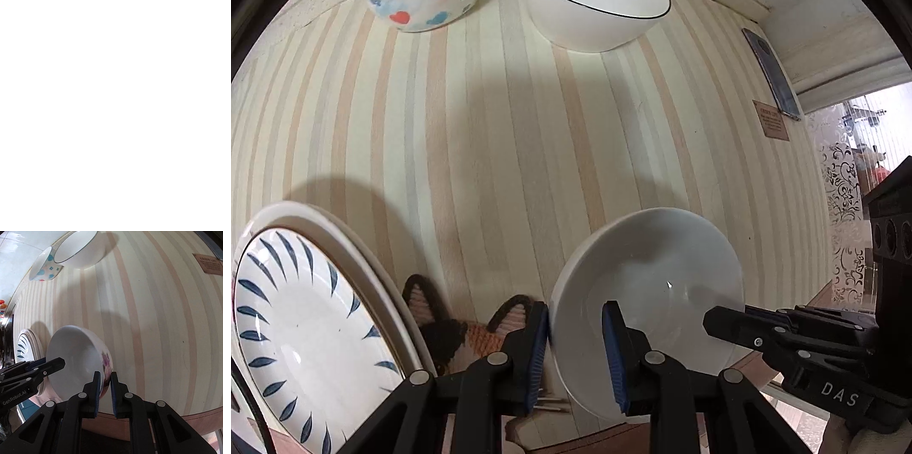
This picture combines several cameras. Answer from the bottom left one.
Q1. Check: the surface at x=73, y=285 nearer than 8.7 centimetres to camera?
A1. no

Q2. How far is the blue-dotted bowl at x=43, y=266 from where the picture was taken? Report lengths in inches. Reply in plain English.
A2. The blue-dotted bowl at x=43, y=266 is at a depth of 6.3 inches.

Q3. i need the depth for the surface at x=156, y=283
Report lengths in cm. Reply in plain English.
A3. The range from the camera to the surface at x=156, y=283 is 13.0 centimetres.

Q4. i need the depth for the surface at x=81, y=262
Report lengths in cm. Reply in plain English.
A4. The estimated depth of the surface at x=81, y=262 from the camera is 15.0 centimetres.

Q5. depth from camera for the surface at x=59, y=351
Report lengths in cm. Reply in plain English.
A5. The distance from the camera to the surface at x=59, y=351 is 14.9 centimetres.

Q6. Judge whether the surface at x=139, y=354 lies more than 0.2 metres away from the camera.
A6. no

